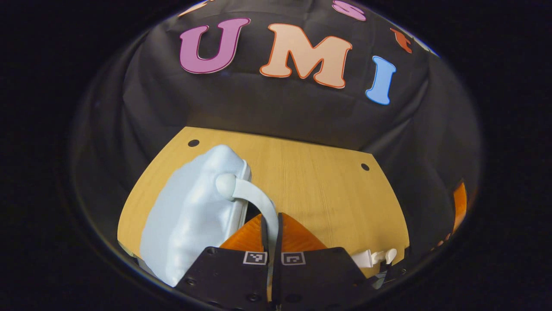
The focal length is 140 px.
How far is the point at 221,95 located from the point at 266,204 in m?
0.551

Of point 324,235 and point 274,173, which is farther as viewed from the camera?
point 274,173

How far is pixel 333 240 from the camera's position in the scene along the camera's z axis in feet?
1.033

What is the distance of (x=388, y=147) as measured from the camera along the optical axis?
0.591 meters

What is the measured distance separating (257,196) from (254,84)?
497mm

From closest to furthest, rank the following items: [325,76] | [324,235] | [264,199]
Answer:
[264,199] < [324,235] < [325,76]

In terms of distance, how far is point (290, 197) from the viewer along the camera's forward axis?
426mm

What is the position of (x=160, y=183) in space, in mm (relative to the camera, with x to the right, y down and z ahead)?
(-414, 103, 363)

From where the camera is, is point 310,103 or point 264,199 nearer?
point 264,199

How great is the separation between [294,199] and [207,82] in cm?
60.9

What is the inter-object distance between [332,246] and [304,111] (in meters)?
0.577

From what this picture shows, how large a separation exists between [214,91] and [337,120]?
0.567m

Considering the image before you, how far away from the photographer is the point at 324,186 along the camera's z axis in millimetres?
476

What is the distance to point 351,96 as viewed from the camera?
0.477 m

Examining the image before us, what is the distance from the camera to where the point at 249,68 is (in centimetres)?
40.6

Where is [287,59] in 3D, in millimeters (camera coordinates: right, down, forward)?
(44, -405, 376)

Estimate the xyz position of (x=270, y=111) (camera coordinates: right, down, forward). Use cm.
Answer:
(-2.2, -22.8, 55.8)

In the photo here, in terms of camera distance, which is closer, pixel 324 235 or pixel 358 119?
pixel 324 235

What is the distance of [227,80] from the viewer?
443mm

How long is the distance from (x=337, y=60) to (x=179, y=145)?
78.7cm

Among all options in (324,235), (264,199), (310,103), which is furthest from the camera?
(310,103)

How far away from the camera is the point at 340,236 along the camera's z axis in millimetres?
326

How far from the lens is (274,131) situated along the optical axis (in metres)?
0.636
